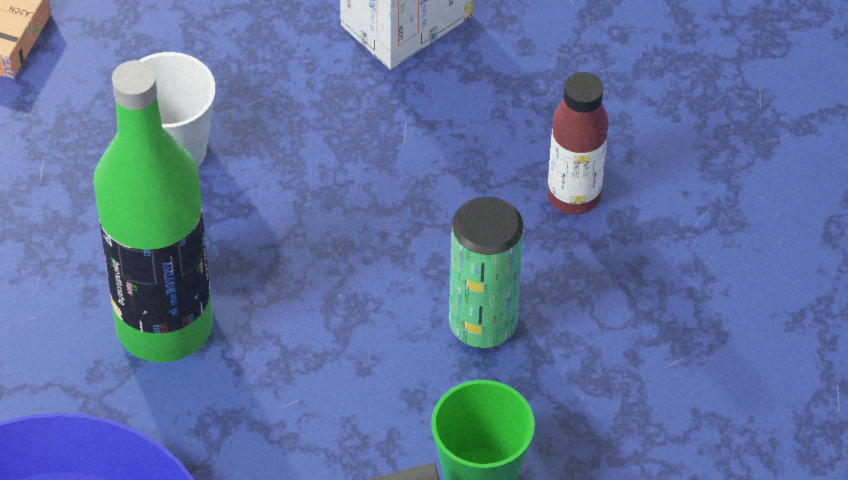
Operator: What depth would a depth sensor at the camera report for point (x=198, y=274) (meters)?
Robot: Somewhere near 2.01 m.
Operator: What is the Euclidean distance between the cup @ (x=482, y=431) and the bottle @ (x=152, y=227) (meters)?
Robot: 0.30 m
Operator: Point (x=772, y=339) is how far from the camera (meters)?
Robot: It's about 2.09 m away.
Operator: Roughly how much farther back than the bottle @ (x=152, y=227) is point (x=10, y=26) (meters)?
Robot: My estimate is 0.30 m.
